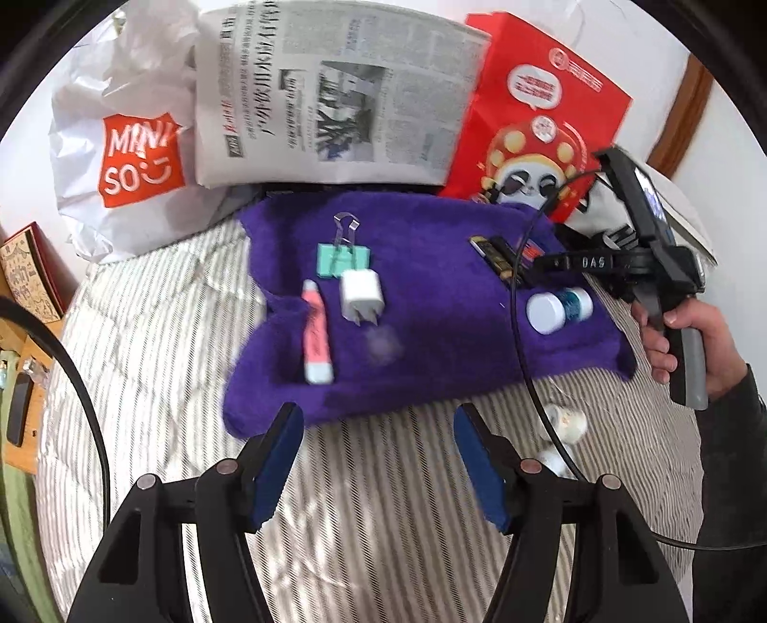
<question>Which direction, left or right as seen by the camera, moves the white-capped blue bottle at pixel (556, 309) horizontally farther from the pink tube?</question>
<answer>Right.</answer>
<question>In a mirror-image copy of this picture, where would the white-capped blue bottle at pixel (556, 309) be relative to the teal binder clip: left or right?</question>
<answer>Left.</answer>
